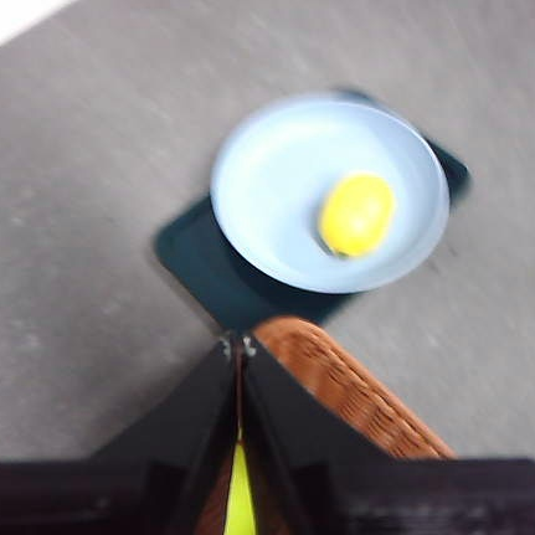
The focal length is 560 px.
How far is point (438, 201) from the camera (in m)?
0.495
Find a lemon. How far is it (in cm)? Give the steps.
Location: (358, 209)
Endpoints: (343, 253), (370, 174)
Span in the image = sqrt((370 - 343)^2 + (253 - 174)^2) = 83 px
Physical span ≈ 7.1 cm
Distance = focal length * physical span / span in the image = 560 * 7.1 / 83 = 47.9 cm
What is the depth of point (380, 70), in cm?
61.1
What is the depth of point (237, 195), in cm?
52.8
